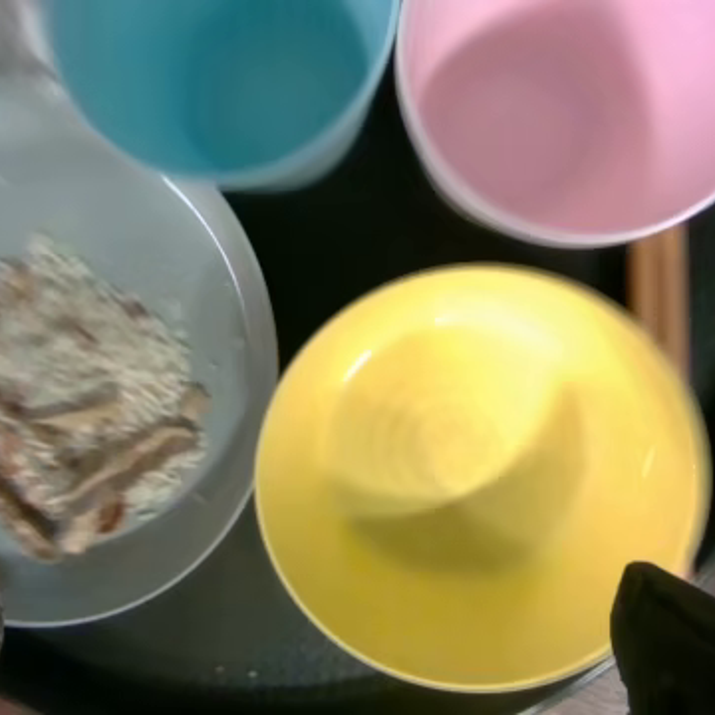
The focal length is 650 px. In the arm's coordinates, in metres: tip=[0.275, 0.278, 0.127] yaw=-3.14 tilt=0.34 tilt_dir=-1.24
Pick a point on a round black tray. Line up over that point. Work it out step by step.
Round black tray: at (217, 646)
Where the gripper would land: (347, 416)
Gap right in the image ≈ -0.048 m
Gap up in the image ≈ -0.091 m
Image right, in the arm's axes = (cos(yaw), sin(yaw)) = (cos(-3.14), sin(-3.14)) = (-1.000, -0.002)
Image up, in the arm's axes = (-sin(yaw), cos(yaw)) = (0.002, -1.000)
Move = gap right × image right + gap up × image up = -0.048 × (-1.000, -0.002) + (-0.091) × (0.002, -1.000) = (0.048, 0.091) m
Goal = tip + move = (0.275, 0.278) + (0.048, 0.091) = (0.323, 0.369) m
Length of the move = √(0.048² + 0.091²) = 0.103 m
Already lined up (within 0.02 m)? 0.103 ≥ 0.02, so no
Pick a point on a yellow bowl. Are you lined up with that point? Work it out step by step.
Yellow bowl: at (481, 463)
Where the gripper would land: (347, 416)
Gap right in the image ≈ 0.047 m
Gap up in the image ≈ -0.016 m
Image right, in the arm's axes = (cos(yaw), sin(yaw)) = (cos(-3.14), sin(-3.14)) = (-1.000, -0.002)
Image up, in the arm's axes = (-sin(yaw), cos(yaw)) = (0.002, -1.000)
Move = gap right × image right + gap up × image up = 0.047 × (-1.000, -0.002) + (-0.016) × (0.002, -1.000) = (-0.047, 0.016) m
Goal = tip + move = (0.275, 0.278) + (-0.047, 0.016) = (0.228, 0.294) m
Length of the move = √((-0.047)² + 0.016²) = 0.050 m
Lined up (within 0.02 m)? 0.050 ≥ 0.02, so no
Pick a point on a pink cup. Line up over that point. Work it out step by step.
Pink cup: at (596, 110)
Where the gripper would land: (347, 416)
Gap right in the image ≈ 0.078 m
Gap up in the image ≈ 0.101 m
Image right, in the arm's axes = (cos(yaw), sin(yaw)) = (cos(-3.14), sin(-3.14)) = (-1.000, -0.002)
Image up, in the arm's axes = (-sin(yaw), cos(yaw)) = (0.002, -1.000)
Move = gap right × image right + gap up × image up = 0.078 × (-1.000, -0.002) + 0.101 × (0.002, -1.000) = (-0.078, -0.101) m
Goal = tip + move = (0.275, 0.278) + (-0.078, -0.101) = (0.197, 0.177) m
Length of the move = √((-0.078)² + (-0.101)²) = 0.128 m
Already lined up (within 0.02 m)? 0.128 ≥ 0.02, so no
